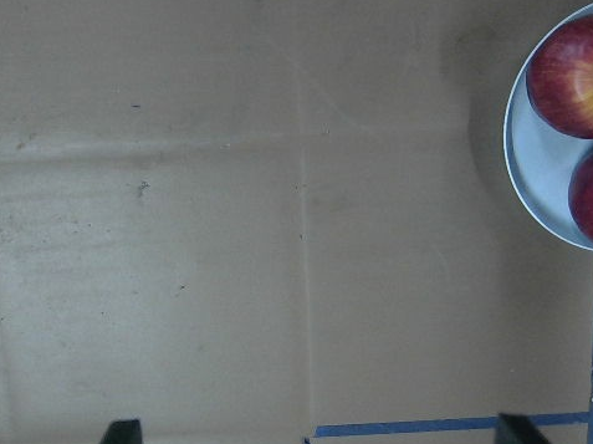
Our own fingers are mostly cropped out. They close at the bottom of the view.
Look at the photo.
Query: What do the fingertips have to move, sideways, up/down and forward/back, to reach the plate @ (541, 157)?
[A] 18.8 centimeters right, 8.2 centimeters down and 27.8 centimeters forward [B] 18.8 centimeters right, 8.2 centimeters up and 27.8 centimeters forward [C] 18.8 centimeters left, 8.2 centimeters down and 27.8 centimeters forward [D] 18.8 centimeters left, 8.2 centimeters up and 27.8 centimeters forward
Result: B
